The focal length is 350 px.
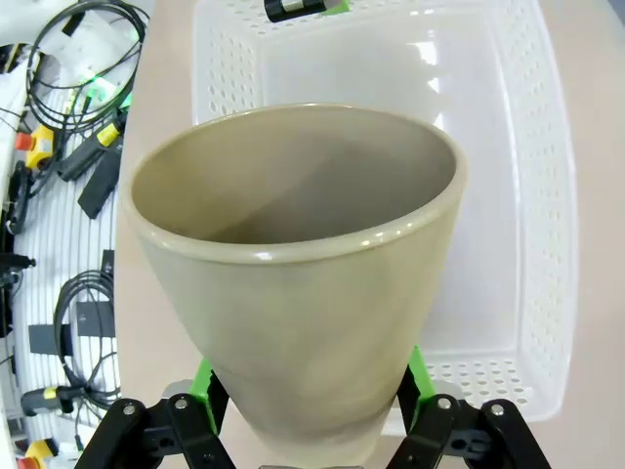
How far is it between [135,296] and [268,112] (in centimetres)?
29.2

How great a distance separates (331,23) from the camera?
1.037ft

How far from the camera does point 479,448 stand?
0.295 feet

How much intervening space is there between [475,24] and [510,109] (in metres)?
0.104

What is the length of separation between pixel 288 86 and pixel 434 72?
5.48 inches

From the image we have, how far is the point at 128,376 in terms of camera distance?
321mm

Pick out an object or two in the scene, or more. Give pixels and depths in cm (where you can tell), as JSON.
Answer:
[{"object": "basket", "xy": [547, 195]}, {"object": "cup", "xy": [294, 284], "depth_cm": 6.1}]

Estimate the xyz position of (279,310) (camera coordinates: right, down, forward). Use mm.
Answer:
(-6, 12, 65)

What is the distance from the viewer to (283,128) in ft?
0.378

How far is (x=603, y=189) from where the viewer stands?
9.14 inches

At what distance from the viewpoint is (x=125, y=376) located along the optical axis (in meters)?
0.322

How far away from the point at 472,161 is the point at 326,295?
0.831ft

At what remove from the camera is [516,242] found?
0.249m

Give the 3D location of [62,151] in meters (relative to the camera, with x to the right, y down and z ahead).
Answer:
(-0.498, -0.189, 0.566)

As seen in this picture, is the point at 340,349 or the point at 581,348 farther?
the point at 581,348

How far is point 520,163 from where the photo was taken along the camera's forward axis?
0.248 meters

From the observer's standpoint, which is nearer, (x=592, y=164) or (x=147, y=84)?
(x=592, y=164)

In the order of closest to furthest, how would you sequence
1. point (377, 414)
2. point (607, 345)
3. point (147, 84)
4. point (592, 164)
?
point (377, 414), point (607, 345), point (592, 164), point (147, 84)
